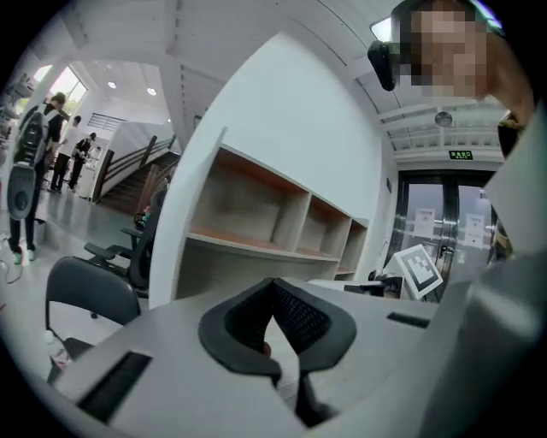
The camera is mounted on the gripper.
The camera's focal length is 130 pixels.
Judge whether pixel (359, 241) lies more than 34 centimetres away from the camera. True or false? True
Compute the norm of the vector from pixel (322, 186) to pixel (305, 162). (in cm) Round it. 16
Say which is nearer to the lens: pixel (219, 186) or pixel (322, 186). pixel (219, 186)
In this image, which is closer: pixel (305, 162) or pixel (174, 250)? pixel (174, 250)
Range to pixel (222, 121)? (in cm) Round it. 37
